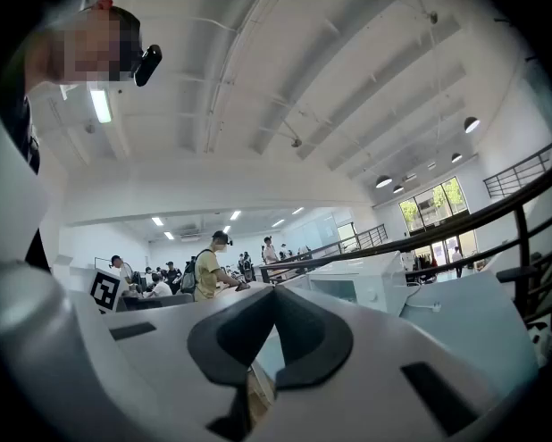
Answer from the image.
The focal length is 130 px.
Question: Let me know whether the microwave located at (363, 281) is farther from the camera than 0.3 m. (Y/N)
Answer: Y

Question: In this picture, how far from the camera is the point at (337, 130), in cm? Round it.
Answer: ~302 cm

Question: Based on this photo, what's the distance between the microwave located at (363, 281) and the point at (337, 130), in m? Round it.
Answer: ~3.92 m

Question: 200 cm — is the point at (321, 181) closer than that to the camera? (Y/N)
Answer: N

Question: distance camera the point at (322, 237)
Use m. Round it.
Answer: ~5.50 m

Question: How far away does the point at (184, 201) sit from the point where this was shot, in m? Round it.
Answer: ~2.10 m

